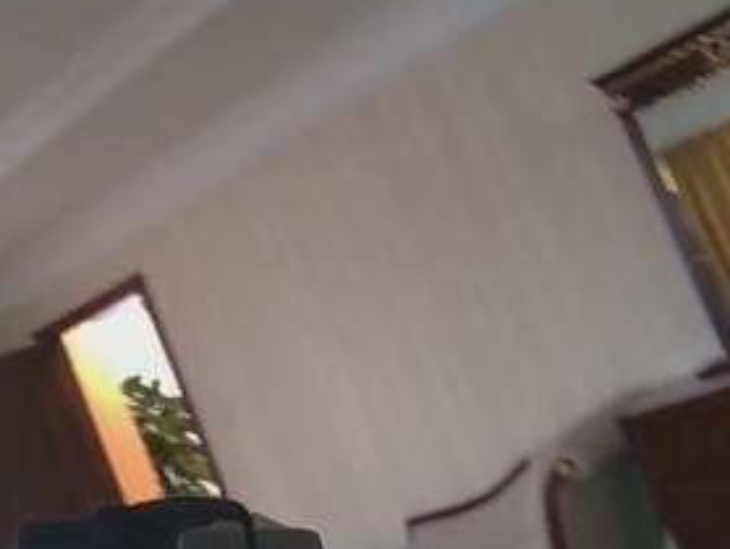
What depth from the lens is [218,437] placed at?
184.06 inches

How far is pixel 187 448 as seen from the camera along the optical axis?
564.4cm

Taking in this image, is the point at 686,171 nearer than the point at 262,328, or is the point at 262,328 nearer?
the point at 686,171

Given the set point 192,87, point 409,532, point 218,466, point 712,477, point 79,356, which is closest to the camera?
point 712,477

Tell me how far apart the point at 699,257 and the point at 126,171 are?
230.4 cm

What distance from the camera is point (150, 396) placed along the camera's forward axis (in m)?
5.72

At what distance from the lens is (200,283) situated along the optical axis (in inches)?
180.55

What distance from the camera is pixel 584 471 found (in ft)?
9.87

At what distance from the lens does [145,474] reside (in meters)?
5.41

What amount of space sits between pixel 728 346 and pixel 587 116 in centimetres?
85.8

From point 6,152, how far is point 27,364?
179.9 cm

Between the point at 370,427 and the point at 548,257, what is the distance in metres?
1.05

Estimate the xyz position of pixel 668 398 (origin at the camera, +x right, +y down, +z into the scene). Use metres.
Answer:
(0.880, 0.372, 3.194)

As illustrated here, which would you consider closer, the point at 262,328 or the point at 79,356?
the point at 262,328

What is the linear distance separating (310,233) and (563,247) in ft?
3.46

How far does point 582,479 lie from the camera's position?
3.03 m

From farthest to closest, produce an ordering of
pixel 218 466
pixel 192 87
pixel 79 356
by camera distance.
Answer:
pixel 79 356, pixel 218 466, pixel 192 87

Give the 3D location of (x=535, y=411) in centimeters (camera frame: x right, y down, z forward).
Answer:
(59.7, 50.0, 382.2)

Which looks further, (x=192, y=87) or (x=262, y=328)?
(x=262, y=328)

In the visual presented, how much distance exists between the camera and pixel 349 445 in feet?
14.08

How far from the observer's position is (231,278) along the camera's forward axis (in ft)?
14.72

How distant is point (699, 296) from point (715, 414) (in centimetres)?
50.6

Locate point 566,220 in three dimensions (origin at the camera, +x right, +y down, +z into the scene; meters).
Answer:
(0.667, -0.177, 3.644)
